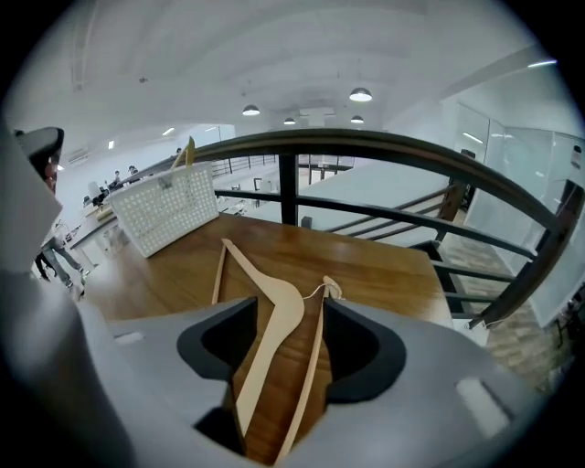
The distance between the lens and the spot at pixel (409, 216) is 37.3 centimetres.
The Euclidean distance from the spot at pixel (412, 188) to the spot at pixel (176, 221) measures 221.5 centimetres.
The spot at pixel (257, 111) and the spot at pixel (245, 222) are 459.5 centimetres apart.
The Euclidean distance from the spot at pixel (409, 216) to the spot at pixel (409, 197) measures 160.1 centimetres.
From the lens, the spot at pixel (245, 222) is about 47.8 centimetres away.
